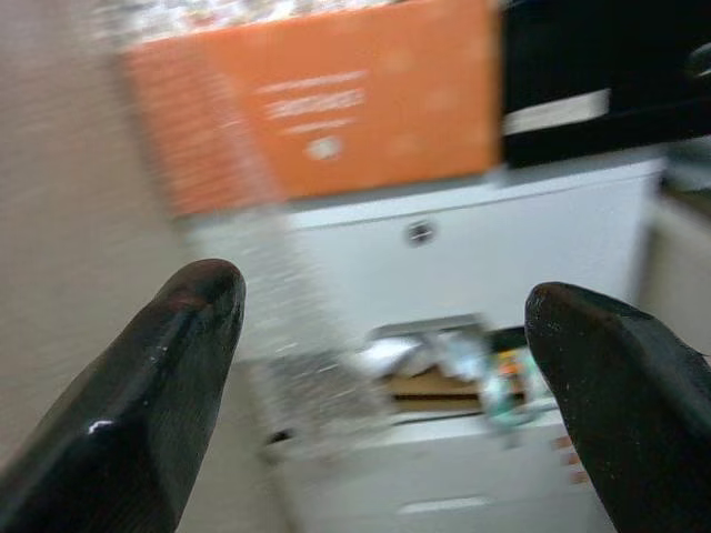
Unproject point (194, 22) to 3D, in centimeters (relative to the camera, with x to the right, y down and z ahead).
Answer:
(-12.8, -18.9, 34.7)

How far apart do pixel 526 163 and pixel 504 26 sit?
0.111m

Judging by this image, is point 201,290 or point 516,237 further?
point 516,237

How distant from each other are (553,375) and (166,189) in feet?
1.183

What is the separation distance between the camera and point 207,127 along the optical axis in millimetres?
357

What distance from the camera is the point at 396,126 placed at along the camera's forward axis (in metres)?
0.368

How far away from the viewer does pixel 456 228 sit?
423 millimetres

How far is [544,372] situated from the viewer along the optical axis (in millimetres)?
97

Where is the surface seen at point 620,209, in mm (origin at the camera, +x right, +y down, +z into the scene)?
(243, -53, 421)

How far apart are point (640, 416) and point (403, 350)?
1.407 ft

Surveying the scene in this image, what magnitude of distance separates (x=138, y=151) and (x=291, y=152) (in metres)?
0.119

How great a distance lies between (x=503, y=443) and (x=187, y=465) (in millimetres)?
548

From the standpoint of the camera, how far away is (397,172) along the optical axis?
389 mm

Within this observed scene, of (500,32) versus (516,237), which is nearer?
(500,32)

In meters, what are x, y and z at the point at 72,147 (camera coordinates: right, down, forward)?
(-0.182, -0.076, 0.284)

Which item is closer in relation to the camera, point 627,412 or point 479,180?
point 627,412

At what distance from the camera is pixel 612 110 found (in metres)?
0.365

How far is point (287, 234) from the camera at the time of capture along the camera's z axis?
0.409 meters

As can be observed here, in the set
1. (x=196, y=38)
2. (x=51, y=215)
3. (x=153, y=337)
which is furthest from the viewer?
(x=196, y=38)

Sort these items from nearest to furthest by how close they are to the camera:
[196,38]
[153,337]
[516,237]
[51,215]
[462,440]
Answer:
1. [153,337]
2. [51,215]
3. [196,38]
4. [516,237]
5. [462,440]

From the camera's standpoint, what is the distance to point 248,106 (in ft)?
1.157

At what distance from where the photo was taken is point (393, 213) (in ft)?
1.352
